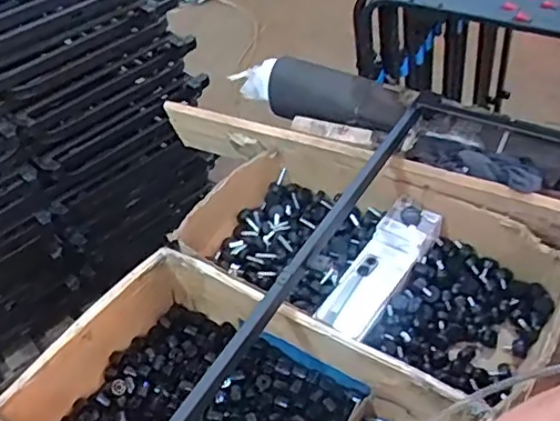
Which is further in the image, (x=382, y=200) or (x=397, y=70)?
(x=397, y=70)

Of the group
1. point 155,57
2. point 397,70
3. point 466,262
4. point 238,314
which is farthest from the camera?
point 155,57

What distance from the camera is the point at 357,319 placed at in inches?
38.02

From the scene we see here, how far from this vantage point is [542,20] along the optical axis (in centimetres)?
94.9

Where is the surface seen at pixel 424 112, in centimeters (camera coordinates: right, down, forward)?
(25.6, -17.4, 111.0)

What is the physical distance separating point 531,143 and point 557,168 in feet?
0.18

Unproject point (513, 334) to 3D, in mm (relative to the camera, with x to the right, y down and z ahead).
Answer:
(360, 191, 975)

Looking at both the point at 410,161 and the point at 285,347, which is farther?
the point at 410,161

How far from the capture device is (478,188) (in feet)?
3.33

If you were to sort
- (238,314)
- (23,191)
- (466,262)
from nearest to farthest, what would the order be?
(238,314) → (466,262) → (23,191)

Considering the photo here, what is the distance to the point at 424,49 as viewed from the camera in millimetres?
1418

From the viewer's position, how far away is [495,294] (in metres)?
1.02

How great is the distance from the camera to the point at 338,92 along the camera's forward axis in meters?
1.26

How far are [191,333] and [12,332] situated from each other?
0.94 meters

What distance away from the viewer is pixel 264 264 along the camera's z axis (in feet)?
3.65

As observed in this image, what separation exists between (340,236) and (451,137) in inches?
10.44

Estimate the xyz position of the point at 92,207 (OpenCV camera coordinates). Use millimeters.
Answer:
(-511, -9, 1692)

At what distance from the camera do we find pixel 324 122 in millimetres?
1243

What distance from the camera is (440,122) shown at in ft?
3.63

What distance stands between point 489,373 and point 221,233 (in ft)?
1.78

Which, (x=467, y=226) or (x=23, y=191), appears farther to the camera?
(x=23, y=191)

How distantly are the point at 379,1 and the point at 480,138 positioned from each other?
29.9 centimetres

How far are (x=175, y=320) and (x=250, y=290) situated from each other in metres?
0.18
